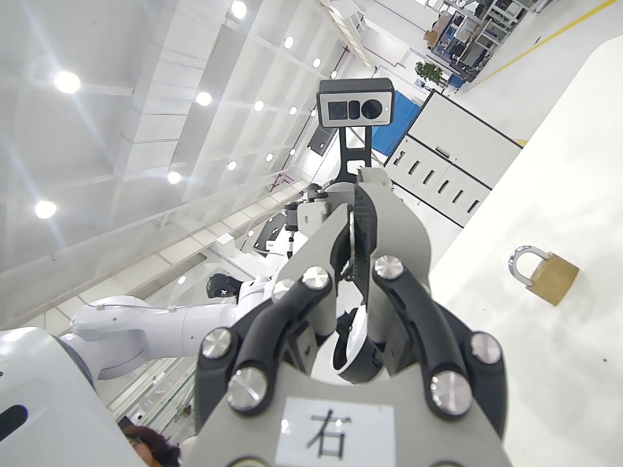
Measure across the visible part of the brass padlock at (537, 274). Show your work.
True size ≈ 4.2 cm
Edges: (529, 290), (551, 253)
Size in pixels = √((551 - 529)² + (290 - 253)²) = 43 px
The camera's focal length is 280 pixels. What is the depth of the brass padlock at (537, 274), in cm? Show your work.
Depth = focal length · true size / size in pixels = 280 · 4.2 / 43 = 27.3 cm
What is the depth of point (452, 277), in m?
0.50
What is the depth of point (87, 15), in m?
2.28
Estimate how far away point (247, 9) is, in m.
3.76
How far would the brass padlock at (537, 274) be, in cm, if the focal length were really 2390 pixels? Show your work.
Depth = focal length · true size / size in pixels = 2390 · 4.2 / 43 = 233.4 cm
